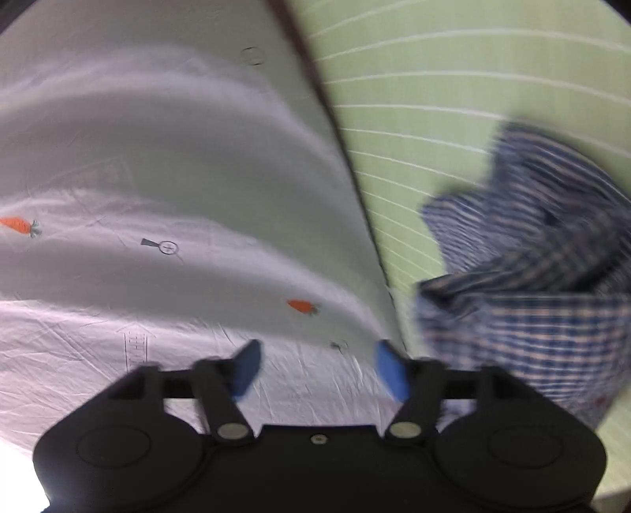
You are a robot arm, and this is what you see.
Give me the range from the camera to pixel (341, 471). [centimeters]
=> 4.6 cm.
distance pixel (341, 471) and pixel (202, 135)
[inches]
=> 14.2 in.
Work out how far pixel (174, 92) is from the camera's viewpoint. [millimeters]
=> 256 mm.
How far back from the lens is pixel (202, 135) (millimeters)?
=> 304 mm.
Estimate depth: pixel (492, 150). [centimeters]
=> 21.4 cm.
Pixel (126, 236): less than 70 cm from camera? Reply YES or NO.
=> YES.
